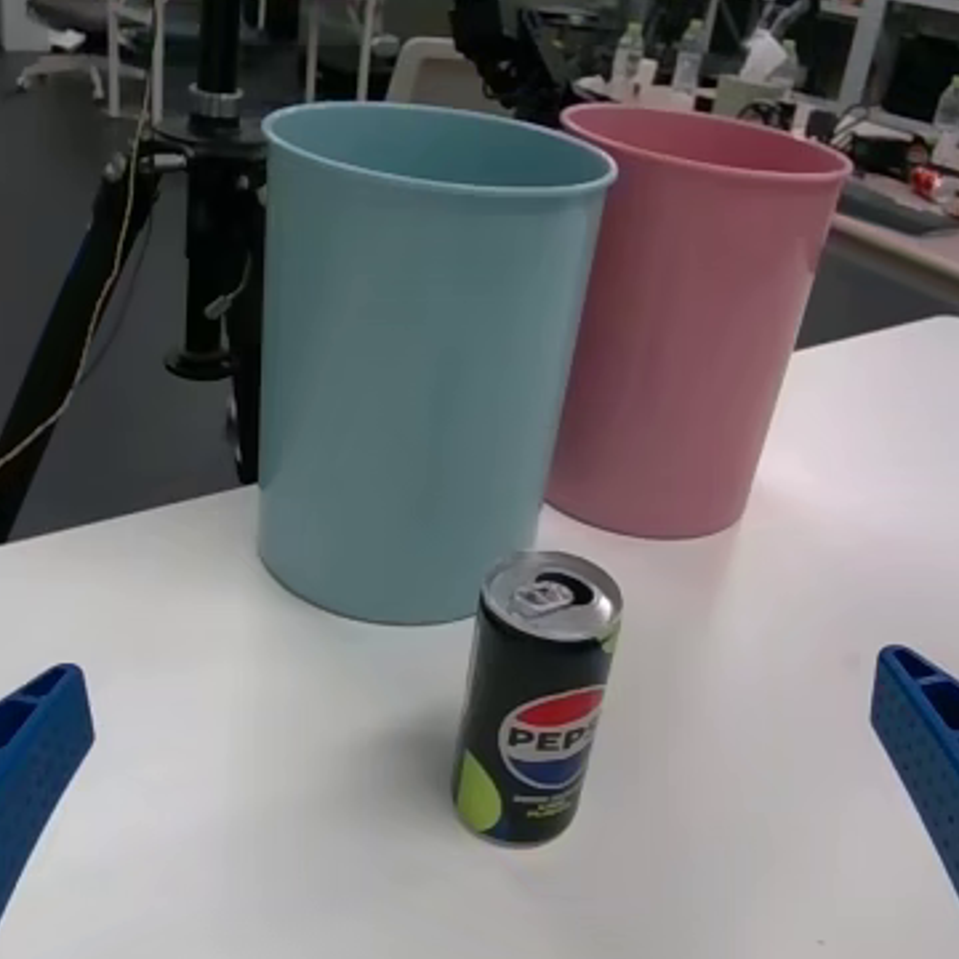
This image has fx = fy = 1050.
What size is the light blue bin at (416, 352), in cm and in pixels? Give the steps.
Actual size ≈ 26.9 cm
Edges: (434, 625), (438, 108)
Apparent size = sqrt((438 - 434)^2 + (625 - 108)^2) = 517 px
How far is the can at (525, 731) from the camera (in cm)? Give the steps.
Actual size ≈ 11.1 cm
Edges: (504, 842), (561, 555)
Apparent size = sqrt((561 - 504)^2 + (842 - 555)^2) = 293 px
Distance = focal length * actual size / apparent size = 1050 * 11.1 / 293 = 39.8 cm
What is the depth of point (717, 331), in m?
0.559
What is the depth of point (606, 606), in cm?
38.2
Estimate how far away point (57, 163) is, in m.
4.364
